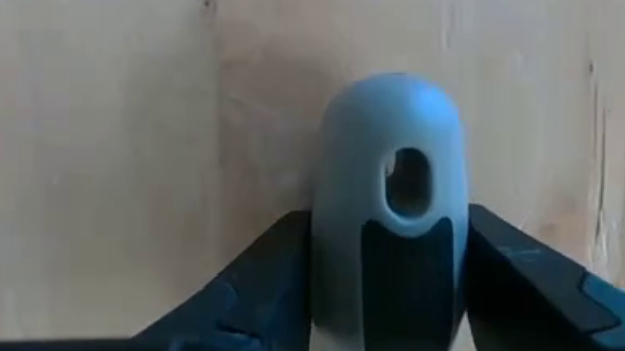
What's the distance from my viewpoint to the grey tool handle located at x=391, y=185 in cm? The camera is 8.3 cm from the grey tool handle located at x=391, y=185.
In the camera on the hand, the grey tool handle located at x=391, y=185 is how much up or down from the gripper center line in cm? About 2.0 cm up.
